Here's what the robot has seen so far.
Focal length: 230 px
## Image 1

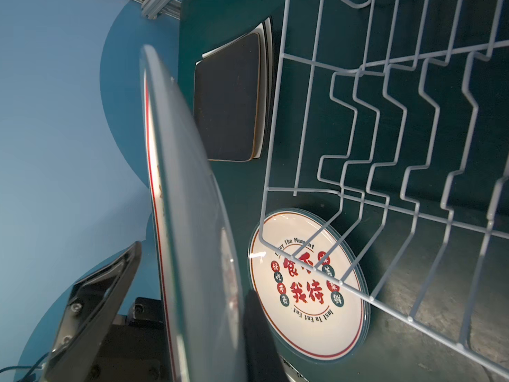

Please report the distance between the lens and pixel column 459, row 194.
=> 25.1 cm
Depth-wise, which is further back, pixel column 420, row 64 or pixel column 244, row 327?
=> pixel column 420, row 64
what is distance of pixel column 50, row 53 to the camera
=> 48.1 cm
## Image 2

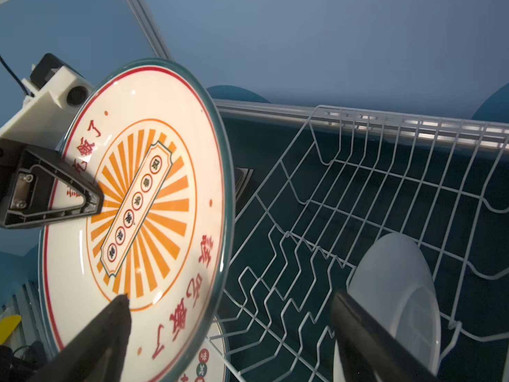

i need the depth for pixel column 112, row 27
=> 59.7 cm
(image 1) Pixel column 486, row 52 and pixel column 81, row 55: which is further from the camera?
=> pixel column 81, row 55
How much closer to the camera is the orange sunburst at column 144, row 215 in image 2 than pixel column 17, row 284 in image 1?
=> 37.5 cm
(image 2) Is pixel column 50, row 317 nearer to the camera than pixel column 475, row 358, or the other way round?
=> pixel column 50, row 317
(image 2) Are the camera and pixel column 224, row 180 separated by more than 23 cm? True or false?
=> false
